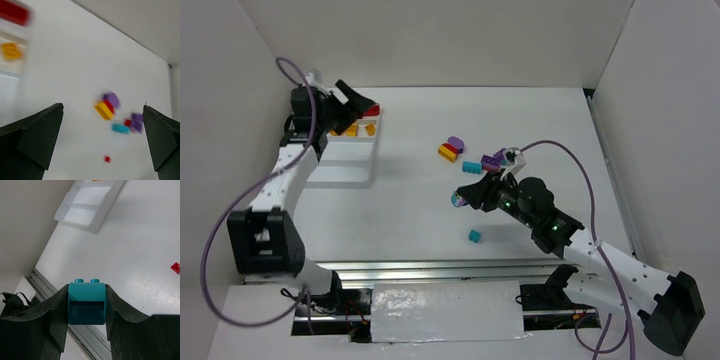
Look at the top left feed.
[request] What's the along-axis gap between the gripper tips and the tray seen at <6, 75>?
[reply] About 13.3 cm.
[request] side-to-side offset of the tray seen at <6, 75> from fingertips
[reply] Left 20.3 cm.
